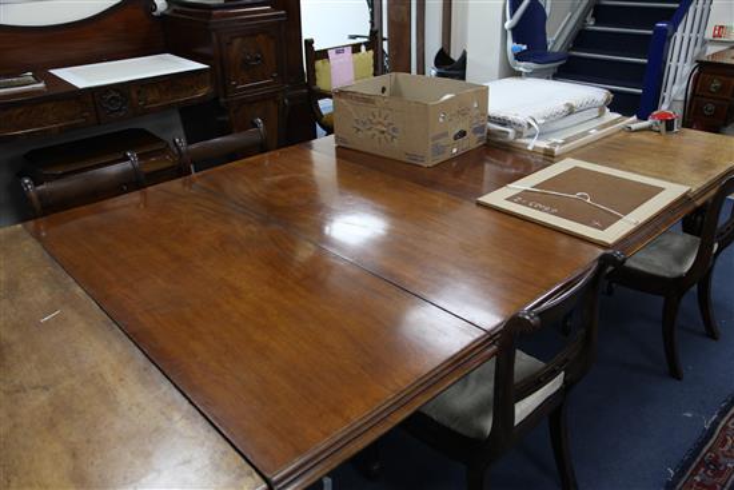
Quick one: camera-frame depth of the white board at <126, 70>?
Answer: approx. 329 cm
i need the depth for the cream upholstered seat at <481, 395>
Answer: approx. 203 cm
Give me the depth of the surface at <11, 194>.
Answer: approx. 340 cm
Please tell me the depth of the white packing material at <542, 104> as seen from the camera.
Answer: approx. 271 cm
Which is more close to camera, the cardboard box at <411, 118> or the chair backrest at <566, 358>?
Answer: the chair backrest
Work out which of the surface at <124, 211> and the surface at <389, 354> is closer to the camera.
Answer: the surface at <389, 354>
